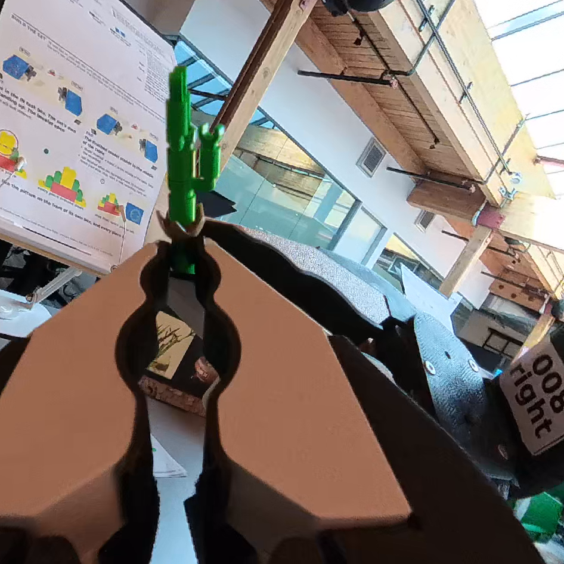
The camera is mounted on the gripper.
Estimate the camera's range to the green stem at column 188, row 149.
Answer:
12.2 centimeters
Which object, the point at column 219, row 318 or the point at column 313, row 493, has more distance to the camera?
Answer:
the point at column 219, row 318
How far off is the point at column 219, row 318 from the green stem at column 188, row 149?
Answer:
4.8 centimeters
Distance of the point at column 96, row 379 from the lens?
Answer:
8.0 centimeters
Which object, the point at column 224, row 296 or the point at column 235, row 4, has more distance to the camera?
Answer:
the point at column 235, row 4
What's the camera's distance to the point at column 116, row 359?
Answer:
8.6 centimeters
